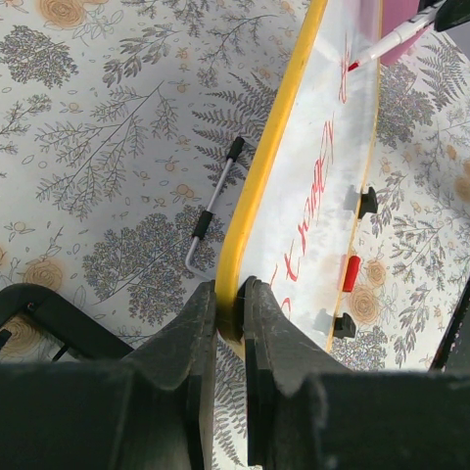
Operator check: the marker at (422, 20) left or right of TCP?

right

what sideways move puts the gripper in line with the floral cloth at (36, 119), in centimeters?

left 16.9 cm

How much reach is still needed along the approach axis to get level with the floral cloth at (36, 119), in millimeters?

218 mm

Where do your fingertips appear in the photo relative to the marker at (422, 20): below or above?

below

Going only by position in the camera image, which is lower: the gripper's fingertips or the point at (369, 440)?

the point at (369, 440)

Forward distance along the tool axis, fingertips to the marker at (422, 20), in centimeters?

18.3 cm

